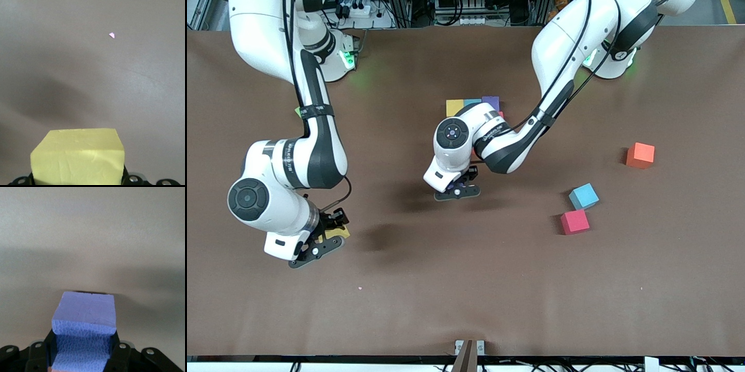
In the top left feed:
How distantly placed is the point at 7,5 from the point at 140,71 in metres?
0.25

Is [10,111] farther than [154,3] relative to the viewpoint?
Yes

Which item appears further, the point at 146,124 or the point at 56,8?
the point at 146,124

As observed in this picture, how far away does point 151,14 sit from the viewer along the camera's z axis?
29.1cm

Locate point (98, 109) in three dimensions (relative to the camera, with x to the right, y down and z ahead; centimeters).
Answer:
(1.0, 3.1, 31.8)

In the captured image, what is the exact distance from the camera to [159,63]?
30.3 cm

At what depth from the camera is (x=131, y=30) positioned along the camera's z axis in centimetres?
29.6

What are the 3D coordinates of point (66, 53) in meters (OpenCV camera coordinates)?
(-0.045, -0.066, 0.304)

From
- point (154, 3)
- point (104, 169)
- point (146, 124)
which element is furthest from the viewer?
point (146, 124)

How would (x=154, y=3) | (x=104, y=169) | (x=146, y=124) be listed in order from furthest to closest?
(x=146, y=124) > (x=154, y=3) > (x=104, y=169)

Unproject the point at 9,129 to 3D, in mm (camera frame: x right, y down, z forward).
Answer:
(-156, 69, 328)

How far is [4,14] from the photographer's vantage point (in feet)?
0.97

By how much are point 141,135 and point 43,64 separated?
0.714 feet

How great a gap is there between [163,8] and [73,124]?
0.25m

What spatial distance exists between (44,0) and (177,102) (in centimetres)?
28.6

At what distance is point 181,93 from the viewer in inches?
12.19

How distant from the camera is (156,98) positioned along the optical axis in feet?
1.02

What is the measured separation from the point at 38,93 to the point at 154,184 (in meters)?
0.28

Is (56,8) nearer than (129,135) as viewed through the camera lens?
Yes

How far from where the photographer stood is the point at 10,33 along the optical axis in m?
0.30

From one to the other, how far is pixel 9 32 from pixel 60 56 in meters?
0.10

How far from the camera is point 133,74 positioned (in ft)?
1.01

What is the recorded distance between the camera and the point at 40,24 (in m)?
0.30
